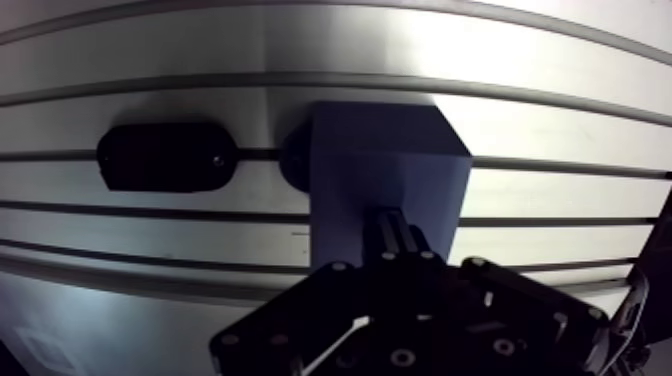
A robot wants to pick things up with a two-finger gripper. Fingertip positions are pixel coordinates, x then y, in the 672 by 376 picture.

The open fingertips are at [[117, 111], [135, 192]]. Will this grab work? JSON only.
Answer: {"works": true}

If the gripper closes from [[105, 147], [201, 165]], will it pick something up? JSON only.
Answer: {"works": false, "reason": "too_narrow"}

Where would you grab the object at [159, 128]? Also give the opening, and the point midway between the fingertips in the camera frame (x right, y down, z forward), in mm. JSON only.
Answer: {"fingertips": [[141, 104], [161, 201]], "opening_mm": 74, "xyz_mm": [-115, -24, 240]}

